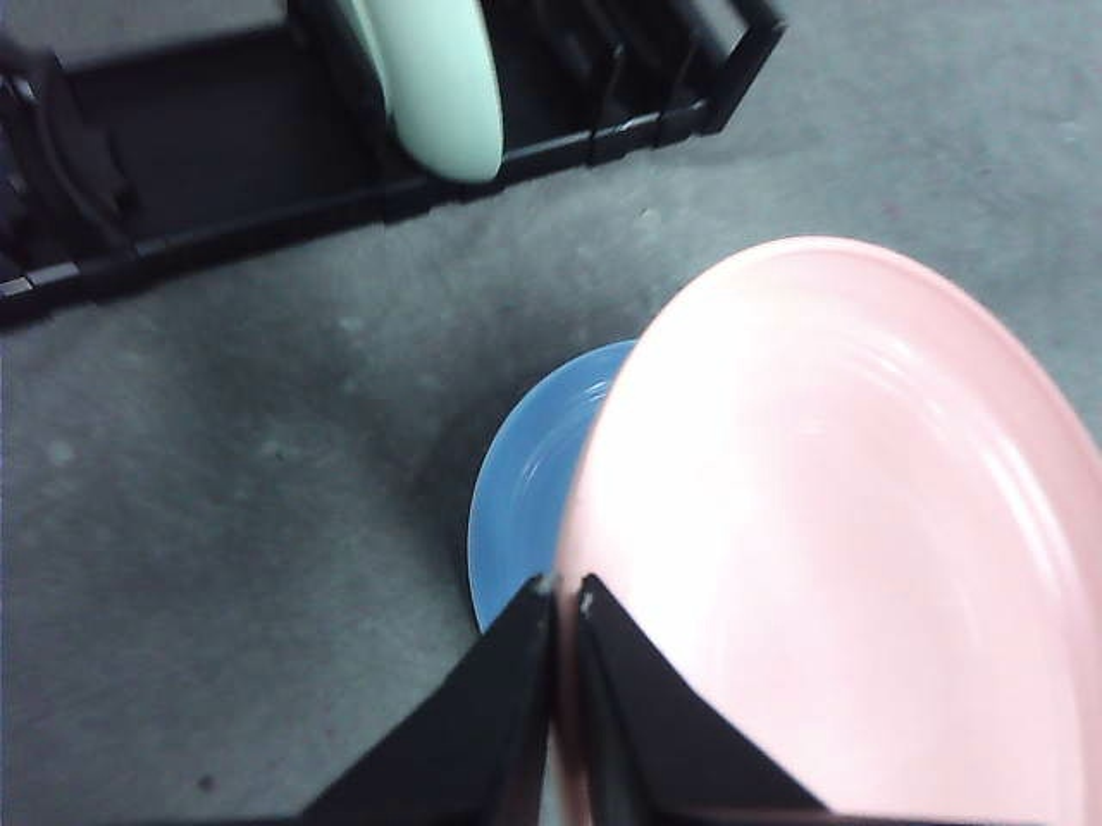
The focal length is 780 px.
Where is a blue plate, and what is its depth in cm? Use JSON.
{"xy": [526, 474], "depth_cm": 33.8}
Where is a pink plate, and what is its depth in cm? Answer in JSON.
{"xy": [835, 498], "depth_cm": 17.6}
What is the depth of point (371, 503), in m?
0.330
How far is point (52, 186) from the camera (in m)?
0.321
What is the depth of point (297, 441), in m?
0.331
